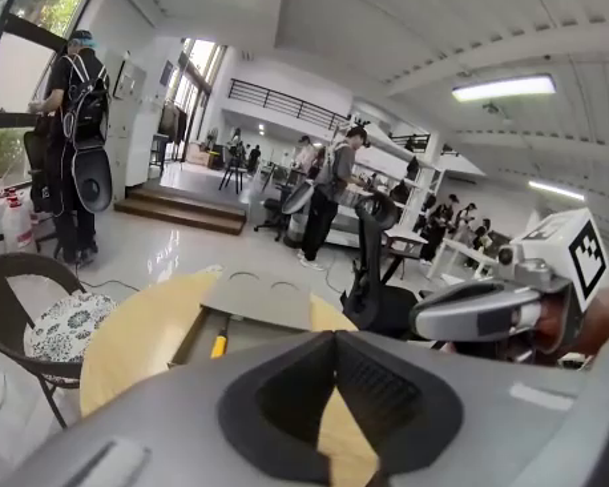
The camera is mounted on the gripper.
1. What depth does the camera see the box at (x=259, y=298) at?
460mm
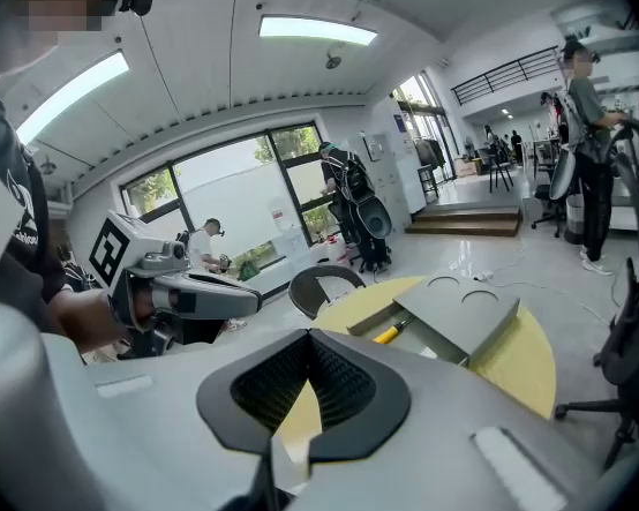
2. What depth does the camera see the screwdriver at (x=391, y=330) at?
382mm
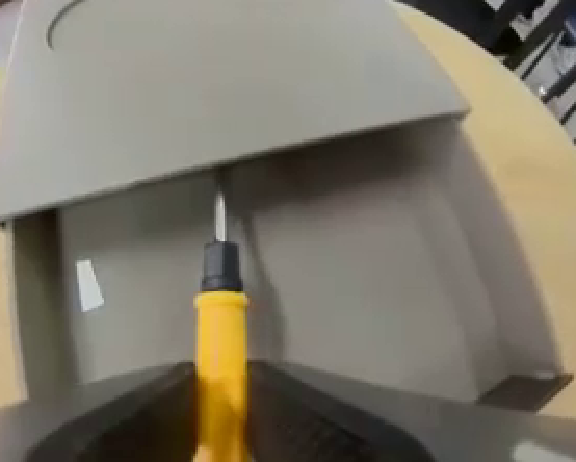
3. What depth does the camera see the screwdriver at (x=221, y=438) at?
96mm
